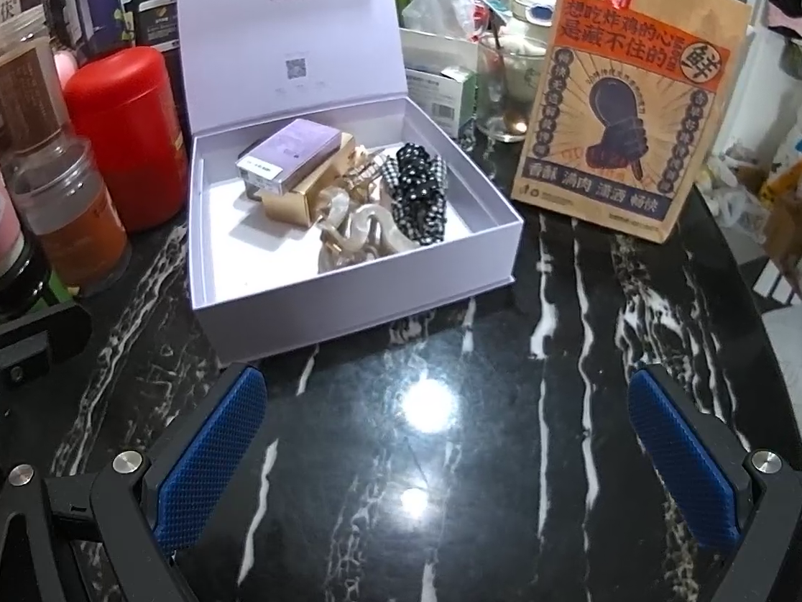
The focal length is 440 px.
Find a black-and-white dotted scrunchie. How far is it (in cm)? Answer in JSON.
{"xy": [414, 175], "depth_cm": 33.0}
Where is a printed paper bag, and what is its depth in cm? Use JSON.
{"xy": [637, 77], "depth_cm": 30.7}
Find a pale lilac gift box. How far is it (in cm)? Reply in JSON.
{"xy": [286, 12], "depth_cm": 37.4}
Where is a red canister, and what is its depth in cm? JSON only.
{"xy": [118, 100], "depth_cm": 26.6}
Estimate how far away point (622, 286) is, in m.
0.341
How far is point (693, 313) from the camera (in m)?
0.322
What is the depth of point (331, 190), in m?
0.353
